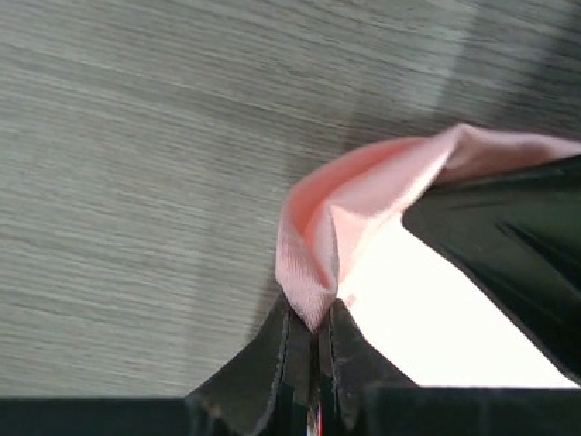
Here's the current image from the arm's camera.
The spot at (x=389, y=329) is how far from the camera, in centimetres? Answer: 23
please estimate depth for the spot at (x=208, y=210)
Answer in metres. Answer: 0.20
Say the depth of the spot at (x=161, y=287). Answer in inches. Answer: 9
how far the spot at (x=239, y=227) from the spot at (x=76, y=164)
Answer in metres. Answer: 0.06
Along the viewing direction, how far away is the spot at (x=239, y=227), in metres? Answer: 0.21
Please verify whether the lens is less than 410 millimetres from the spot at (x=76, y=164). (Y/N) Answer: Y
